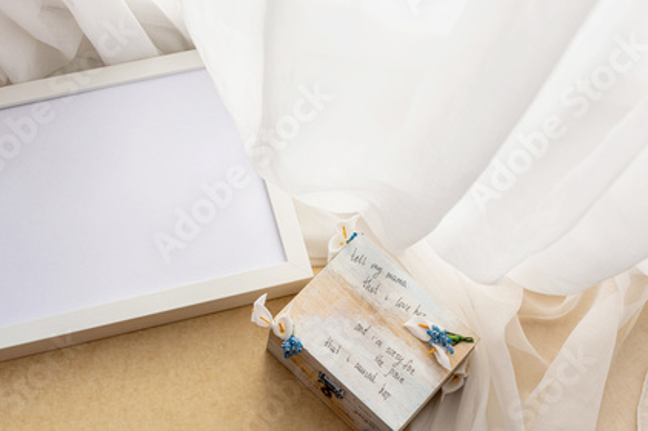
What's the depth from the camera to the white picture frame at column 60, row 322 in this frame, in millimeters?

1040

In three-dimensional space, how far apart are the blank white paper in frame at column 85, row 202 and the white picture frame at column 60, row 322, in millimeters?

104

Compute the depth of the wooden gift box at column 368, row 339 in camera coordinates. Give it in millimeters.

1018

